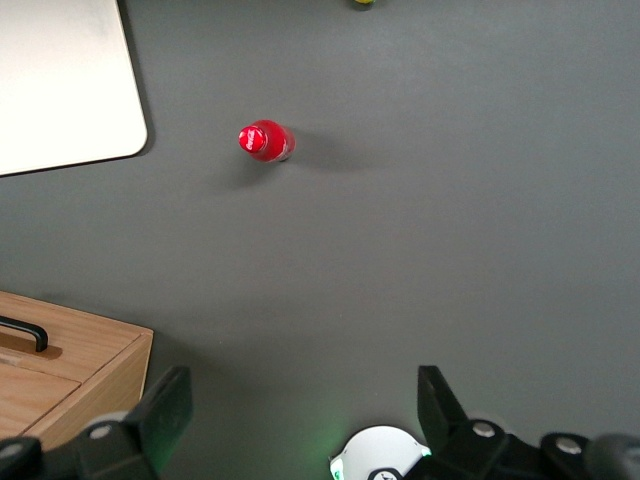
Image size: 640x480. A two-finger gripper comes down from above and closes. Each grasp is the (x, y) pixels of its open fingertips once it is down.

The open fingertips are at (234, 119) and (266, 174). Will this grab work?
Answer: Yes

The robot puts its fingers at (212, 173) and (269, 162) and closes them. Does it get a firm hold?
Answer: No

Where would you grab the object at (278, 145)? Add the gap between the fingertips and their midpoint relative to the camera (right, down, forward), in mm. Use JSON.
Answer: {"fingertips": [[248, 107], [277, 172]], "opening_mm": 79, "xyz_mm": [-71, -115, 442]}

